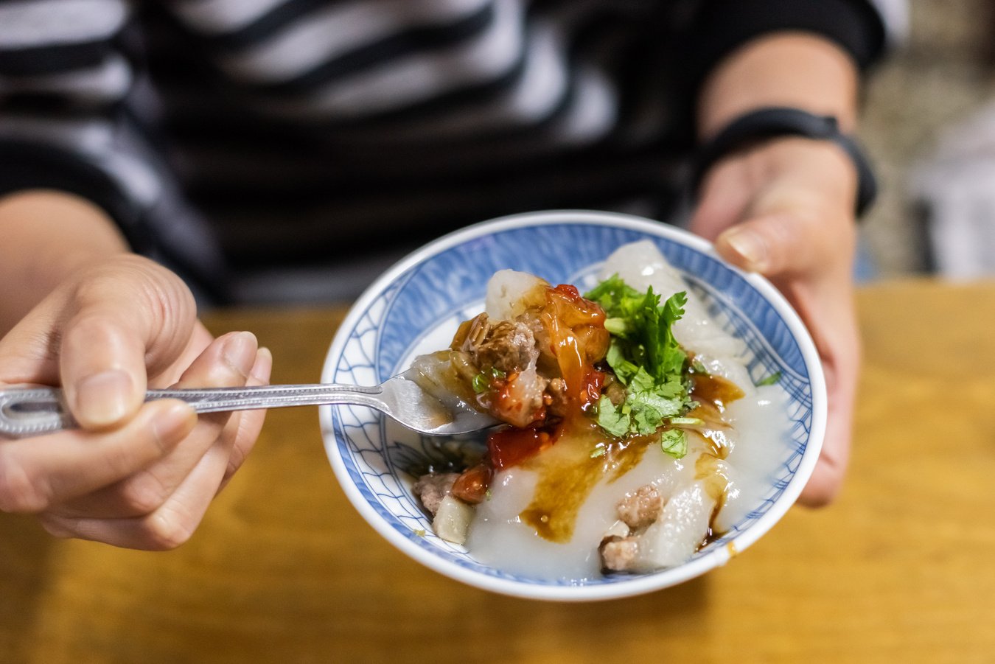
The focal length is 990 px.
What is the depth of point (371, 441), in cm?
27.7
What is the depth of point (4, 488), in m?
0.230
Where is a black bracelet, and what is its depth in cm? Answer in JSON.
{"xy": [784, 128], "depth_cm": 36.2}
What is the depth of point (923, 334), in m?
0.381
